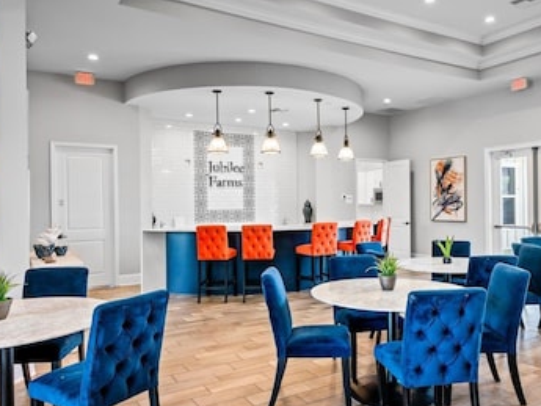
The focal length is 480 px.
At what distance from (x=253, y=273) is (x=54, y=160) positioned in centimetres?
343

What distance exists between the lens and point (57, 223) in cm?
749

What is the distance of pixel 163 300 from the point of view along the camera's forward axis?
8.41ft

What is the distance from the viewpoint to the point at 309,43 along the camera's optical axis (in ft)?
18.7

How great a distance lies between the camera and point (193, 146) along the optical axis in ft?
30.1

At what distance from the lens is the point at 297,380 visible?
11.6 feet

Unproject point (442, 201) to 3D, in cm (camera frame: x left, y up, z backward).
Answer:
(-324, 3, -870)

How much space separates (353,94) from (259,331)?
161 inches

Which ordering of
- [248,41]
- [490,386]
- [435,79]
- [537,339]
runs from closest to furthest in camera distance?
[490,386] → [537,339] → [248,41] → [435,79]

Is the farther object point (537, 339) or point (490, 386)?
point (537, 339)

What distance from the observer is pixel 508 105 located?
745 cm

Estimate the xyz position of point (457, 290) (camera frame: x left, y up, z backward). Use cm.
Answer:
(-98, -46, -242)

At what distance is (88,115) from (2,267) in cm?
450

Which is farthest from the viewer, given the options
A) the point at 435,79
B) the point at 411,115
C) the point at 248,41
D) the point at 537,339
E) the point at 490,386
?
the point at 411,115

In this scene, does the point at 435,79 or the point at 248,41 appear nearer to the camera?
the point at 248,41

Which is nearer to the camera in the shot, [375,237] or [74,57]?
[74,57]

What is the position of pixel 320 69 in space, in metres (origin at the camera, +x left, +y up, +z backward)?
(-0.73, 1.89, -6.75)

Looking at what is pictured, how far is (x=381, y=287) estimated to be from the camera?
3193 mm

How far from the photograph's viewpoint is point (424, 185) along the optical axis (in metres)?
9.13

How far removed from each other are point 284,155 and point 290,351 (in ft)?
23.8

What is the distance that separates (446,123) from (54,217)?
6.84 metres

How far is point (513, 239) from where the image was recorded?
7683 millimetres

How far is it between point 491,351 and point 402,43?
437 cm
